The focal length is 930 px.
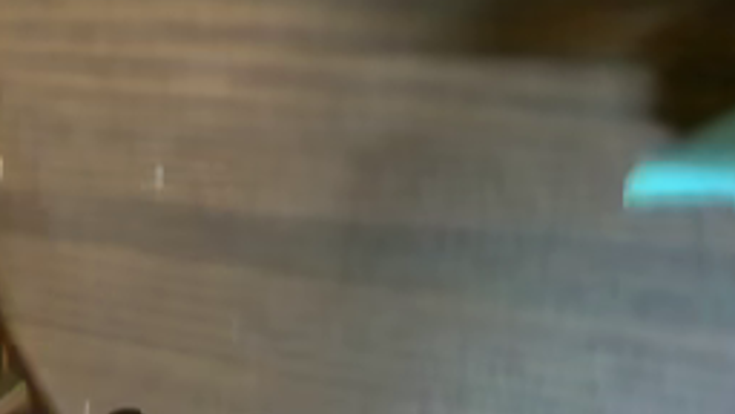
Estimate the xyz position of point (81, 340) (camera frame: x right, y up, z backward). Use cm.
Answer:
(-5.5, -2.6, -17.6)

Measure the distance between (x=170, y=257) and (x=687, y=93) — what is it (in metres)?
0.09

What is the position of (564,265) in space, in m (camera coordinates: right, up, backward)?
(0.027, -0.008, -0.138)

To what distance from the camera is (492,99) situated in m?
0.13

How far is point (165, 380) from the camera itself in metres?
0.17

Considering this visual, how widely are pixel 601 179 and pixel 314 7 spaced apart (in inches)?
1.82

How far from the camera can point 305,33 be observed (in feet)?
0.45

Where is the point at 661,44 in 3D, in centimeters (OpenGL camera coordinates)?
(3.6, 2.1, -12.2)

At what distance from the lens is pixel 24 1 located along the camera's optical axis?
0.492 feet

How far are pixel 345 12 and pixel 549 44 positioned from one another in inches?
1.12

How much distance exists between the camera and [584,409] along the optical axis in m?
0.15

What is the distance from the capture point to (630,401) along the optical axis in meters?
0.14

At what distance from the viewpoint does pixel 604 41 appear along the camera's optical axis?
0.12m

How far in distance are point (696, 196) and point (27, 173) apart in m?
0.11

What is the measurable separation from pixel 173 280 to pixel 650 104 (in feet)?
0.27

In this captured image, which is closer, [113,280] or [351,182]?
[351,182]

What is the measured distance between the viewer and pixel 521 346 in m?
0.14

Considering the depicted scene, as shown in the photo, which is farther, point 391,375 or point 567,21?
point 391,375

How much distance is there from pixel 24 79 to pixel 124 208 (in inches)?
1.14

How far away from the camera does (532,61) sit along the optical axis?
12.8 centimetres
